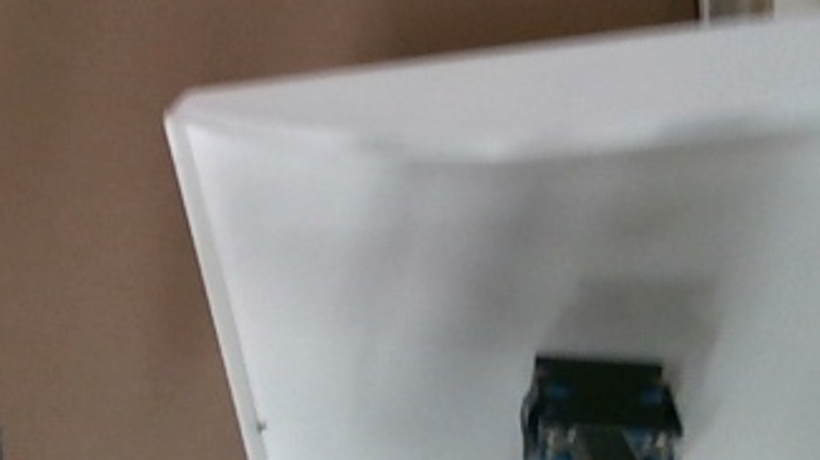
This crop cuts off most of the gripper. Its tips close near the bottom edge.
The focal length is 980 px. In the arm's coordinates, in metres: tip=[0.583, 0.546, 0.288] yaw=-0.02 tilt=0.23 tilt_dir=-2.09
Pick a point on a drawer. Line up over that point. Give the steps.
Drawer: pixel (378, 312)
Spot straight below the gripper: (345, 235)
Offset right in the picture ≈ 0.007 m
Offset up in the picture ≈ -0.023 m
Picture right, in the arm's axes = (cos(yaw), sin(yaw)) = (cos(-0.02), sin(-0.02)) = (1.000, -0.020)
Picture up, in the arm's axes = (-sin(yaw), cos(yaw)) = (0.020, 1.000)
Move = offset right × picture right + offset up × picture up = 0.007 × (1.000, -0.020) + (-0.023) × (0.020, 1.000) = (0.007, -0.023) m
Goal = tip + move = (0.583, 0.546) + (0.007, -0.023) = (0.590, 0.523) m
Length of the move = √(0.007² + (-0.023)²) = 0.024 m
Already lined up (within 0.02 m)? 0.024 ≥ 0.02, so no
